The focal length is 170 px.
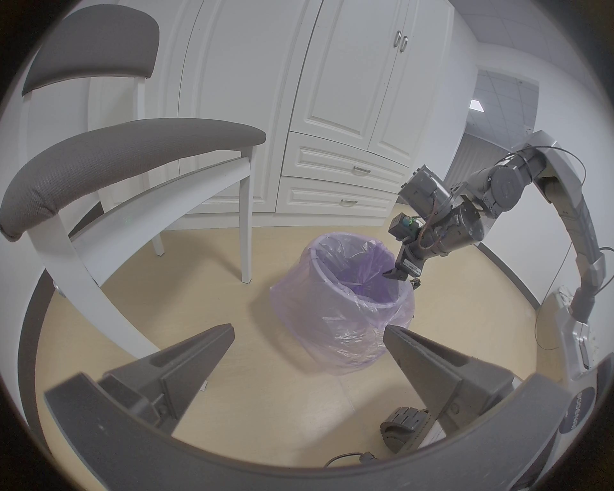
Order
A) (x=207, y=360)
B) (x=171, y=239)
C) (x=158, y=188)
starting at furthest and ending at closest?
(x=171, y=239) → (x=158, y=188) → (x=207, y=360)

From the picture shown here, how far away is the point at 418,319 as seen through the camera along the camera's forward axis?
0.537 m

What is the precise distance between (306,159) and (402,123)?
576 mm

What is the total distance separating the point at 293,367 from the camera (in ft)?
1.145

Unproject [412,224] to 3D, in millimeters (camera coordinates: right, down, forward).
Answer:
(187, -38, 261)

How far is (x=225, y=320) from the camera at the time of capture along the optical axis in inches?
16.01

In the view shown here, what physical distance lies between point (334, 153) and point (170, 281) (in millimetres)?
808

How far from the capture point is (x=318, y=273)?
0.294m

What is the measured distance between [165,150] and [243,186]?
0.848 ft

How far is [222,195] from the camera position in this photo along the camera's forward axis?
62.6 centimetres

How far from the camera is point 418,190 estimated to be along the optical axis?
0.202 meters

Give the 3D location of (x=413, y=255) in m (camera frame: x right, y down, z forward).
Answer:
(0.193, 0.016, 0.268)

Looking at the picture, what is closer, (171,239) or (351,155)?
(171,239)

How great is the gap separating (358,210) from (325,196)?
0.260m

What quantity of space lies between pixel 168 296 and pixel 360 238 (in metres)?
0.588

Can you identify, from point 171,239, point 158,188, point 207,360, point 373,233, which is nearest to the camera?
point 207,360

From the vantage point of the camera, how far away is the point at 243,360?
335 mm

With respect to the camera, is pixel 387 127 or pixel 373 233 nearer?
pixel 387 127

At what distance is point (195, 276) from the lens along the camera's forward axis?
48.8 centimetres

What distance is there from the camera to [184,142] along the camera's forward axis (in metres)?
0.102

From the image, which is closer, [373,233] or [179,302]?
[179,302]

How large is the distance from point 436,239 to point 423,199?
0.227 feet

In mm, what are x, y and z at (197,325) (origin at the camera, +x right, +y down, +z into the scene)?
(-292, 212, 368)
